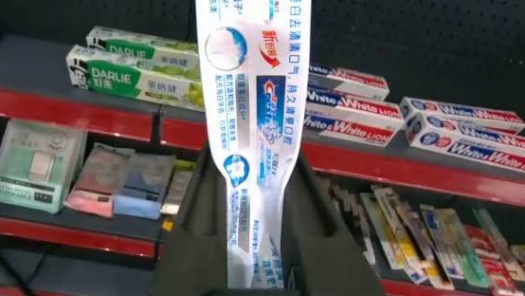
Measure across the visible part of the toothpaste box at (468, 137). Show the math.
True size ≈ 5.0 cm
Endpoints: (464, 157), (471, 126)
Size in pixels = sqrt((471 - 464)^2 + (157 - 126)^2) = 32 px
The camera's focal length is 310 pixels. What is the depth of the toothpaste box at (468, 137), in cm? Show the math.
Depth = focal length * true size / size in pixels = 310 * 5.0 / 32 = 48.4 cm
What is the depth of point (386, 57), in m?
0.656
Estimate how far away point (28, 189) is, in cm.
77.1
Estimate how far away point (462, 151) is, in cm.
48.4
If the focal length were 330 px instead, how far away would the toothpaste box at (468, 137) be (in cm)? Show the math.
Depth = focal length * true size / size in pixels = 330 * 5.0 / 32 = 51.6 cm
